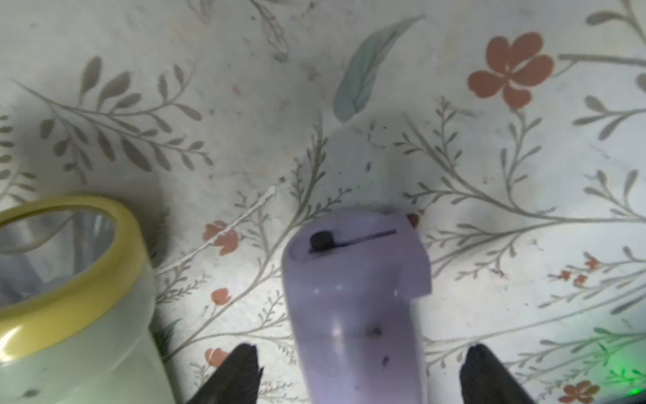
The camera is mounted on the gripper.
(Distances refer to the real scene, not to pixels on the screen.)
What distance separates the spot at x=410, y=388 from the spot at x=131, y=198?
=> 102 millimetres.
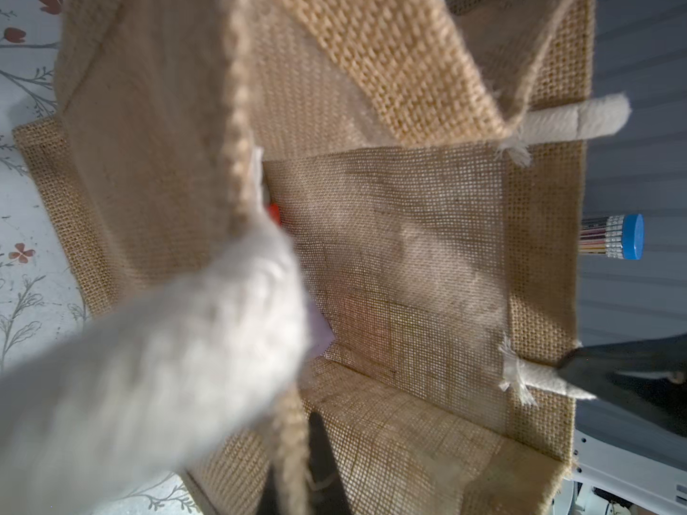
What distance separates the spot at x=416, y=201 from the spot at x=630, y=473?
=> 493 millimetres.
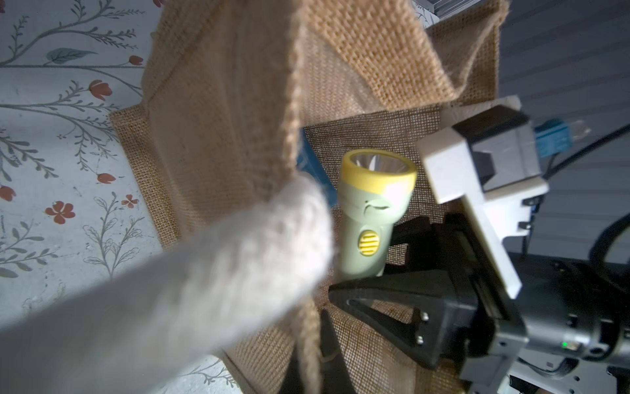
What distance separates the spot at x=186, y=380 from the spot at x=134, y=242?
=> 161 millimetres.
